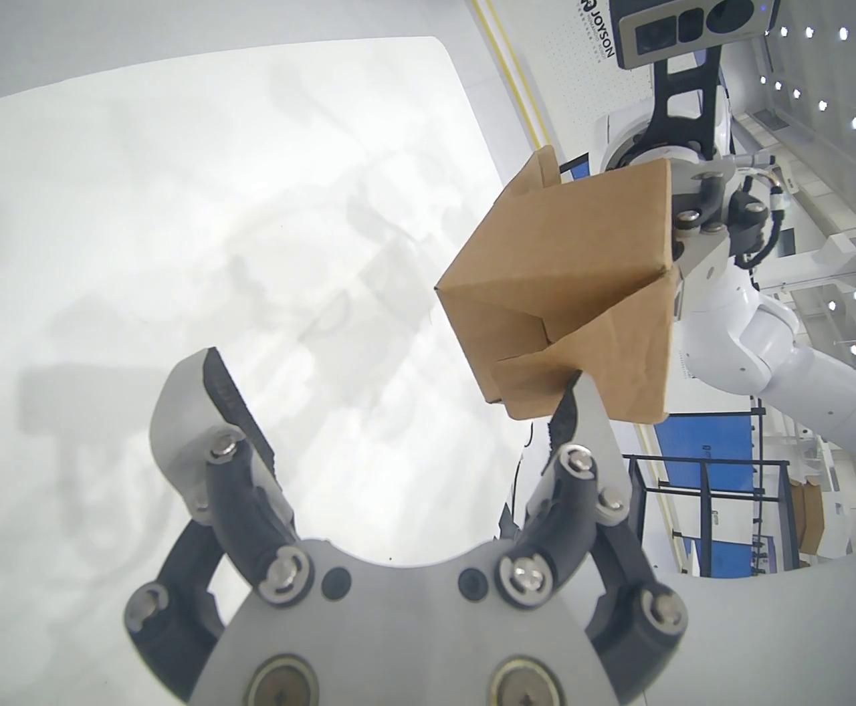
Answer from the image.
From this vantage point, how far off is the brown carton seen at (566, 278)?
a: 3 cm
b: 6 cm
c: 10 cm
c
Tell me the width of the brown carton seen at (566, 278) in the real world.
a: 4 cm
b: 8 cm
c: 2 cm
b
